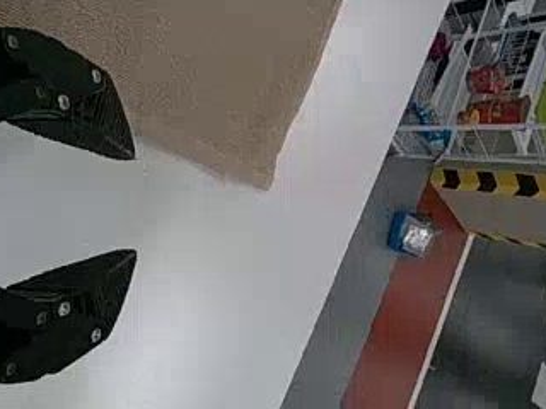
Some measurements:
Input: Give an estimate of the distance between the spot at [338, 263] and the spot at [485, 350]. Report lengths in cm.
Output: 377.3 cm
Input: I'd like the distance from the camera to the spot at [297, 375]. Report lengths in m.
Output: 1.671 m
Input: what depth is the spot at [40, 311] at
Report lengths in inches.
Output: 4.7 in
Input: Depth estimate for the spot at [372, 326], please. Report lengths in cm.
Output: 206.0 cm
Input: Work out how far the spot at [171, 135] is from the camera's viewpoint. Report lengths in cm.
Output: 27.2 cm
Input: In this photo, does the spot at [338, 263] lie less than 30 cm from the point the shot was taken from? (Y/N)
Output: N
